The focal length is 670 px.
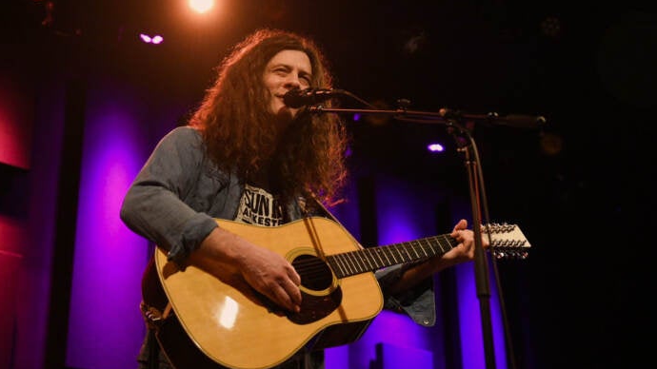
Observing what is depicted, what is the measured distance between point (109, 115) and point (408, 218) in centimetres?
292

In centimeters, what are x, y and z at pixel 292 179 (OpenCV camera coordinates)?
(-17, -2, 313)

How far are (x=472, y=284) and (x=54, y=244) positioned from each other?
3.92 meters

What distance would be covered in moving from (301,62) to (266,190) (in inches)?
30.8

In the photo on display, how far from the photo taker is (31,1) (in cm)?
443

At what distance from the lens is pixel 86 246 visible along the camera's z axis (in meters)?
4.16

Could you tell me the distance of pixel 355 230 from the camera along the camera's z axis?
574cm

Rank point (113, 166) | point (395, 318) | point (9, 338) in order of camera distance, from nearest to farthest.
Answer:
point (9, 338)
point (113, 166)
point (395, 318)

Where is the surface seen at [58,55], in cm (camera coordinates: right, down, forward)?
(-184, -88, 460)

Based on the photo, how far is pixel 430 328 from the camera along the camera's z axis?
603 cm

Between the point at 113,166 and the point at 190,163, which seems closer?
the point at 190,163

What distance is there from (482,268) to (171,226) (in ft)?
3.53

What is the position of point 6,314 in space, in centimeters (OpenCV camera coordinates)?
(-182, 73, 380)

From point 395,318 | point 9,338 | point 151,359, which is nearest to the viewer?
point 151,359

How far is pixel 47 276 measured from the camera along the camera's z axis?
4051 millimetres

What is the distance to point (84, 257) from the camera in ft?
13.5

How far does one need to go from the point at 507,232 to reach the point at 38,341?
107 inches

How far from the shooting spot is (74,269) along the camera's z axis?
4.07 metres

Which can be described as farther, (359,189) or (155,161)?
(359,189)

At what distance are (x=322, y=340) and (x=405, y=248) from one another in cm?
65

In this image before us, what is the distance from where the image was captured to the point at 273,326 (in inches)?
95.7

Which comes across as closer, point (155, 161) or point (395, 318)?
point (155, 161)

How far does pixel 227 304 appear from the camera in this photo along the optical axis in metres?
2.40
